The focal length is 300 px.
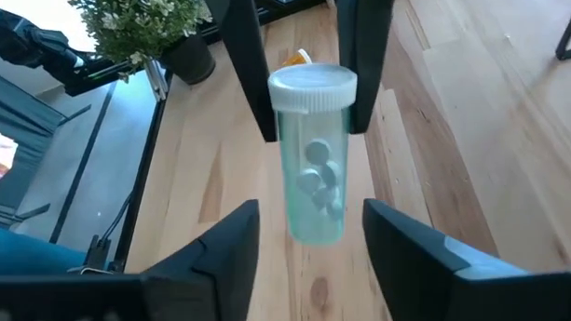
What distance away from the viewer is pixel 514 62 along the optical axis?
1.045 feet

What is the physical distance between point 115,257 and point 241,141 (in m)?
0.219

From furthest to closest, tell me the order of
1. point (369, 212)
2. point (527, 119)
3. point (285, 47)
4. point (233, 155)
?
point (285, 47) → point (233, 155) → point (527, 119) → point (369, 212)

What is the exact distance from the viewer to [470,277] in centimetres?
5.7

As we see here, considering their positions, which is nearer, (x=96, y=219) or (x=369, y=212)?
(x=369, y=212)

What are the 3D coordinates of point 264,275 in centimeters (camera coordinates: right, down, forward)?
(-2.2, 11.8, 30.7)

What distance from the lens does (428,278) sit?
6.7 centimetres

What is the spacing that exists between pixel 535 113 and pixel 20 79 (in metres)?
3.132

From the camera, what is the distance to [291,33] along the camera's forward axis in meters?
0.485

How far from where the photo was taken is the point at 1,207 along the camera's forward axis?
6.055 ft

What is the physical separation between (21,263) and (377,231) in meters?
0.851

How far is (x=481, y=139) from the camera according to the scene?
29.3cm

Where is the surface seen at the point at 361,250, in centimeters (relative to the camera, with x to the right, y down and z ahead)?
(7.2, 8.5, 28.4)

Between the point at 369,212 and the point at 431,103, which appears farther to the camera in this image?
the point at 431,103

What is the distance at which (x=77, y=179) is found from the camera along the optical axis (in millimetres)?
1872

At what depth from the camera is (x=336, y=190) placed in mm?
110

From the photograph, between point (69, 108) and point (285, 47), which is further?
point (69, 108)

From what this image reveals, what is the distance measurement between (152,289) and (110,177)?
1.994 m

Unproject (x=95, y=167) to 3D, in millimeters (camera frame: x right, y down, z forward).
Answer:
(-1173, 46, 1858)

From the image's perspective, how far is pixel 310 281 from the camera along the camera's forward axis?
288 mm

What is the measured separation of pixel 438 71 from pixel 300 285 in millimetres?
284

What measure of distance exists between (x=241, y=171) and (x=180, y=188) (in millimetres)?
94

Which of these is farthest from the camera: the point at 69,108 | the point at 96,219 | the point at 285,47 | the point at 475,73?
the point at 69,108
